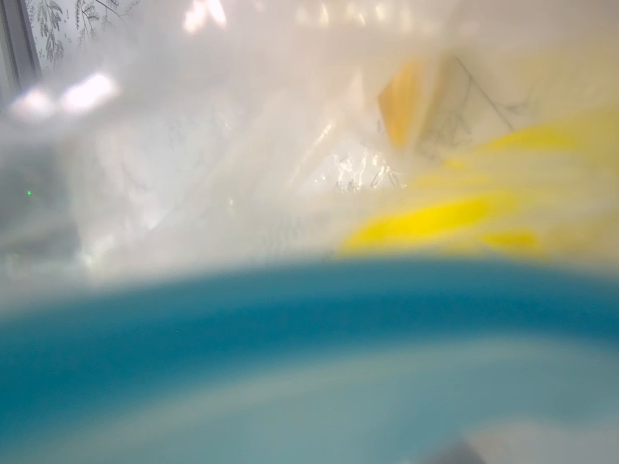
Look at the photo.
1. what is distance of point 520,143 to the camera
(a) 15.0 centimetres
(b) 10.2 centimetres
b
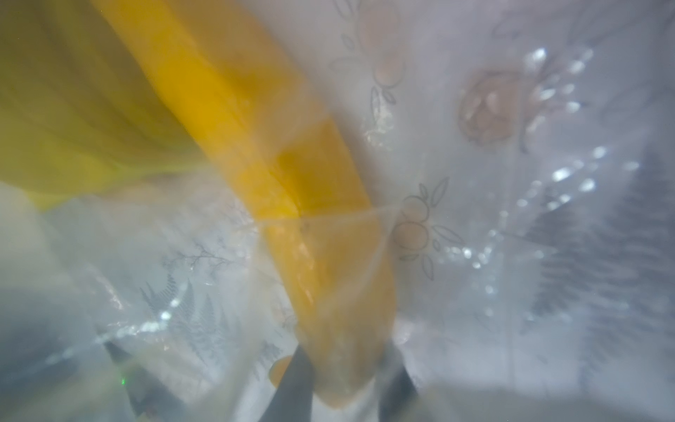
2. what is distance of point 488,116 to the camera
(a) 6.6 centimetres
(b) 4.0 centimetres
a
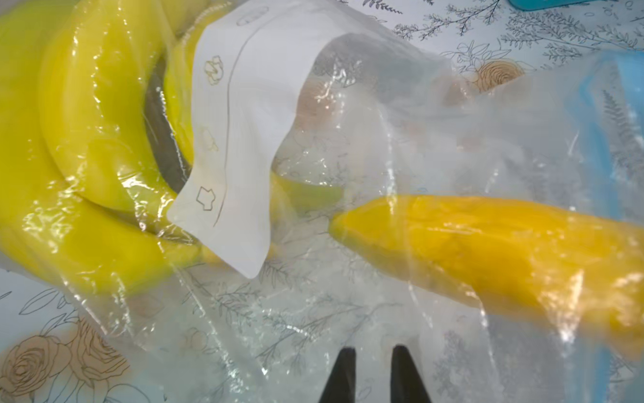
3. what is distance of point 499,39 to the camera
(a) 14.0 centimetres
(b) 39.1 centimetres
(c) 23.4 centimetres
c
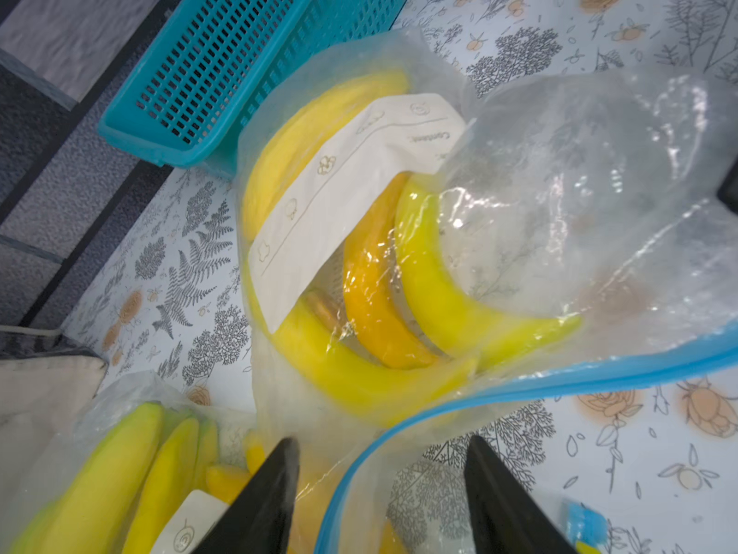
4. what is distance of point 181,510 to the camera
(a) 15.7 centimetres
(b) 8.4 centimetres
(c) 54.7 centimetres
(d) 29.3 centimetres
a
